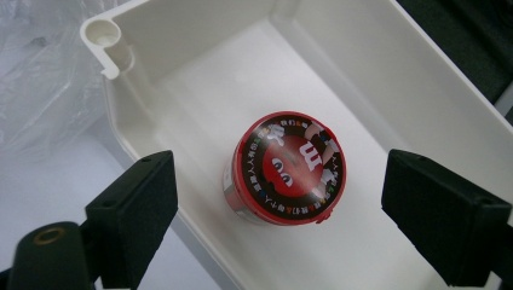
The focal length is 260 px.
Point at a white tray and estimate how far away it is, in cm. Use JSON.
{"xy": [182, 36], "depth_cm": 19.4}
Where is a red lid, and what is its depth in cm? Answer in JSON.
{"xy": [284, 168], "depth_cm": 14.4}
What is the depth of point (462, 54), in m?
0.312
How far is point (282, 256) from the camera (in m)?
0.208
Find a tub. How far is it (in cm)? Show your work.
Position in the image: (278, 222)
Endpoints: (234, 158), (344, 180)
Apparent size = sqrt((344 - 234)**2 + (180 - 158)**2) = 112 px
Real size ~ 6.5 cm
Distance from the camera = focal length * real size / apparent size = 260 * 6.5 / 112 = 15.1 cm
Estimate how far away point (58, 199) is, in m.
0.182
